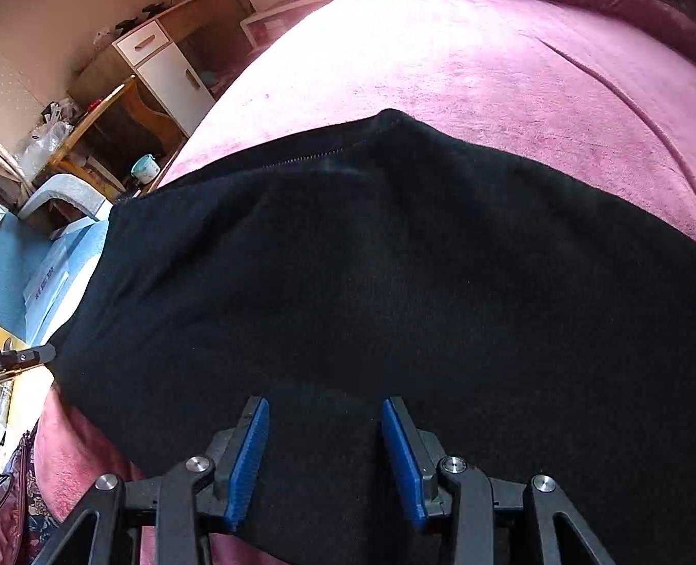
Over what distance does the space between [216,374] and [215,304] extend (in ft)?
0.127

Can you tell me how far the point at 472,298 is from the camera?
122mm

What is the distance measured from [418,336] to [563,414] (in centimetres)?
6.8

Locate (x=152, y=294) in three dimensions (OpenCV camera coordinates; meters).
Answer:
(-0.129, 0.005, 0.180)

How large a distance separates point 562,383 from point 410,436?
68 millimetres

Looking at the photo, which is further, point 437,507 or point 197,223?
point 197,223

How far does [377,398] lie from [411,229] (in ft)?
0.248

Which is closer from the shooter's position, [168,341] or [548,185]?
[548,185]

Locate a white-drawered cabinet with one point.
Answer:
[162, 65]

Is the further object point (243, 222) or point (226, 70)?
point (226, 70)

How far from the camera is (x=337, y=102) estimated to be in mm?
248

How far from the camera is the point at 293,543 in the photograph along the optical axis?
0.288 ft

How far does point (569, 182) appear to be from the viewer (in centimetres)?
12.9

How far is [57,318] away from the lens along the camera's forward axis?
49.5 centimetres

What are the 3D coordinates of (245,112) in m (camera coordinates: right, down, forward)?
(-0.114, -0.204, 0.319)

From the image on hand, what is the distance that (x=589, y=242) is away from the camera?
4.59 inches

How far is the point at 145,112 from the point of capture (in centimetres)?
98.0

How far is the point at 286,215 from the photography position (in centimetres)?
16.8
